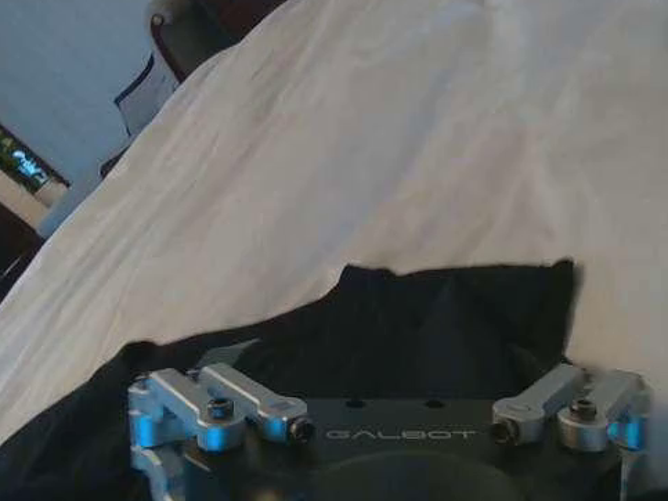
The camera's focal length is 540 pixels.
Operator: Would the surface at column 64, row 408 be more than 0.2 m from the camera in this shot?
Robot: yes
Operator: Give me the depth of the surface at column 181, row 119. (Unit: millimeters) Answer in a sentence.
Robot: The distance between the lens and the surface at column 181, row 119 is 1182 mm.
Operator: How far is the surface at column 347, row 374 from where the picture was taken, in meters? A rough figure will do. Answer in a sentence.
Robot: Looking through the camera, the surface at column 347, row 374 is about 0.25 m away.
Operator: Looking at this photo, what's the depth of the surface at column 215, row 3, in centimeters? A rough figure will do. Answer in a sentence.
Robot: The distance between the lens and the surface at column 215, row 3 is 285 cm.
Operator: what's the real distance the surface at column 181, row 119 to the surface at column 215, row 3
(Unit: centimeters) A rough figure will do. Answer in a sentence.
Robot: distance from the surface at column 181, row 119 to the surface at column 215, row 3 is roughly 199 cm
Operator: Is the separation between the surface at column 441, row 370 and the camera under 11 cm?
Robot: no
